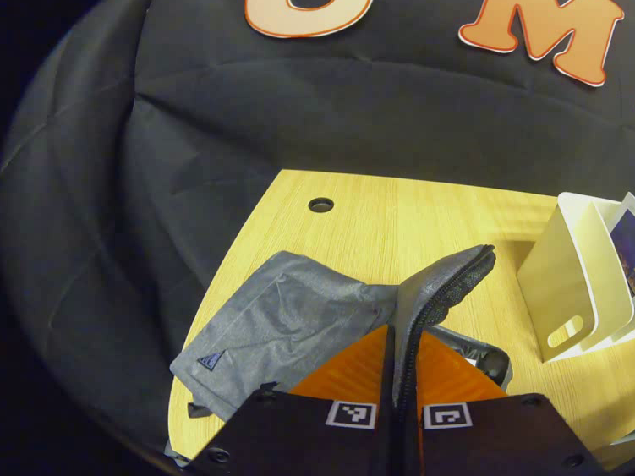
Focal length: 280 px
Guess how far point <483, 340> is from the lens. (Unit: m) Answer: 0.320 metres
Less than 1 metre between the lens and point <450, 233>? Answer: yes
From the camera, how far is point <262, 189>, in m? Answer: 0.730 metres
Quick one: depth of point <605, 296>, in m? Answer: 0.205 metres
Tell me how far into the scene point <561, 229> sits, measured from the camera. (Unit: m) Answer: 0.263 metres
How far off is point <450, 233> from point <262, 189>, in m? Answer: 0.501 metres
